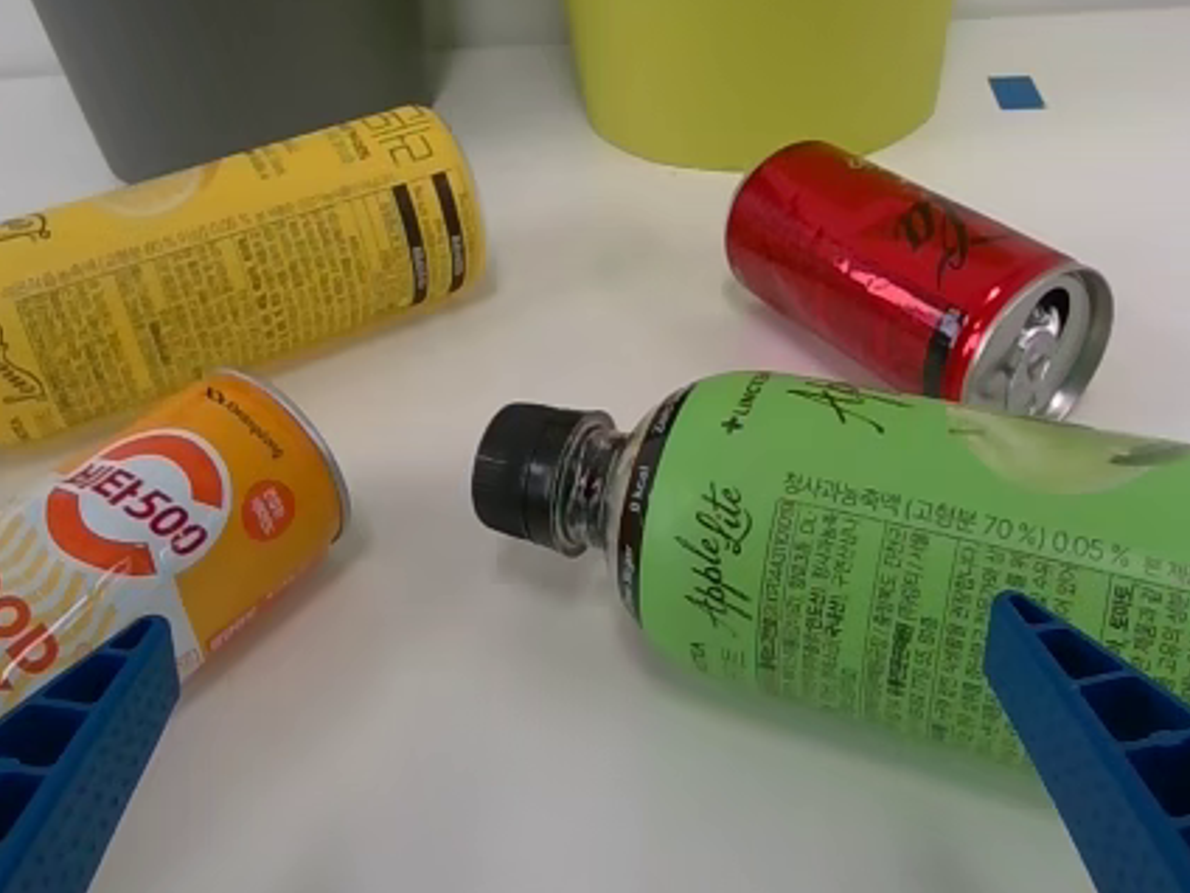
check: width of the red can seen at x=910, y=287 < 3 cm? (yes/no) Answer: no
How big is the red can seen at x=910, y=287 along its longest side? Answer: 11.1 cm, roughly.
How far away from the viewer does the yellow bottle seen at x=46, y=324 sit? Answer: I'd estimate 30.1 cm.
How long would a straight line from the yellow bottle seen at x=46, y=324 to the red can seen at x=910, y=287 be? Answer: roughly 23.2 cm
